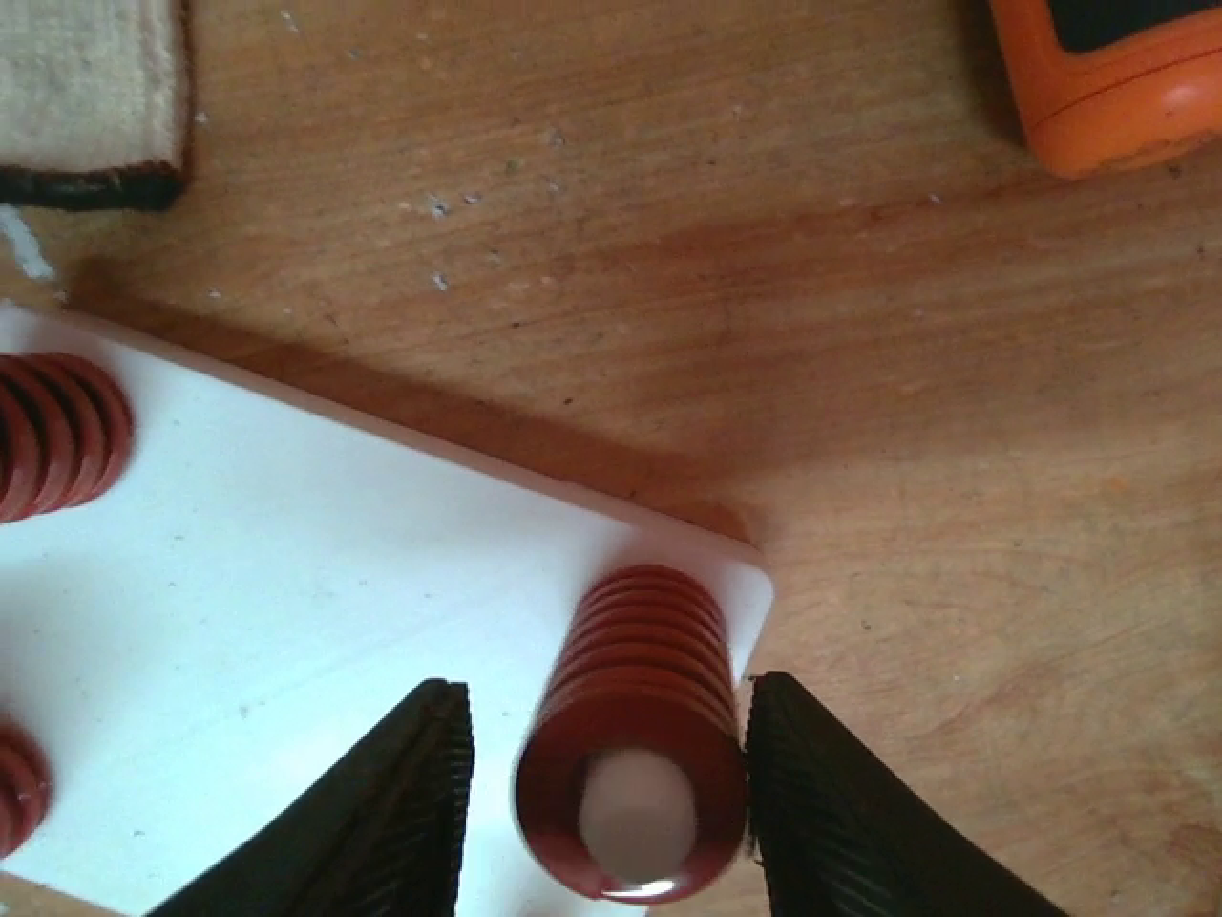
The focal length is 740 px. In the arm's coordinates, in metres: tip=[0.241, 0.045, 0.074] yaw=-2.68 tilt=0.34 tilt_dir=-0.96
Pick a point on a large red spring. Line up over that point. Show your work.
Large red spring: at (631, 791)
Spot straight below the gripper: (611, 710)
Offset right in the image ≈ 0.004 m
Offset up in the image ≈ -0.004 m
Image right, in the arm's axes = (cos(yaw), sin(yaw)) = (cos(-2.68), sin(-2.68)) = (-0.895, -0.445)
Image up, in the arm's axes = (-sin(yaw), cos(yaw)) = (0.445, -0.895)
Move = offset right × image right + offset up × image up = 0.004 × (-0.895, -0.445) + (-0.004) × (0.445, -0.895) = (-0.005, 0.002) m
Goal = tip + move = (0.241, 0.045) + (-0.005, 0.002) = (0.236, 0.047) m
Distance to move = √((-0.005)² + 0.002²) = 0.005 m
Lined up before moving (within 0.02 m)? 0.005 < 0.02, so yes
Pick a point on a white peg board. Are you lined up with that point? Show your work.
White peg board: at (294, 558)
Spot straight below the gripper: (611, 710)
Offset right in the image ≈ -0.064 m
Offset up in the image ≈ 0.007 m
Image right, in the arm's axes = (cos(yaw), sin(yaw)) = (cos(-2.68), sin(-2.68)) = (-0.895, -0.445)
Image up, in the arm's axes = (-sin(yaw), cos(yaw)) = (0.445, -0.895)
Move = offset right × image right + offset up × image up = -0.064 × (-0.895, -0.445) + 0.007 × (0.445, -0.895) = (0.060, 0.022) m
Goal = tip + move = (0.241, 0.045) + (0.060, 0.022) = (0.301, 0.067) m
Distance to move = √(0.060² + 0.022²) = 0.064 m
Lined up (within 0.02 m)? 0.064 ≥ 0.02, so no
